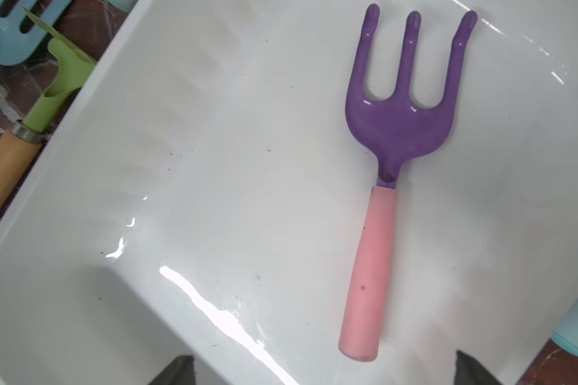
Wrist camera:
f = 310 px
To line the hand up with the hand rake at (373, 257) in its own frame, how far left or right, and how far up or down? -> 1.2in to the right, 1.2in down.
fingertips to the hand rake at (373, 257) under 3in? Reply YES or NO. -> NO.
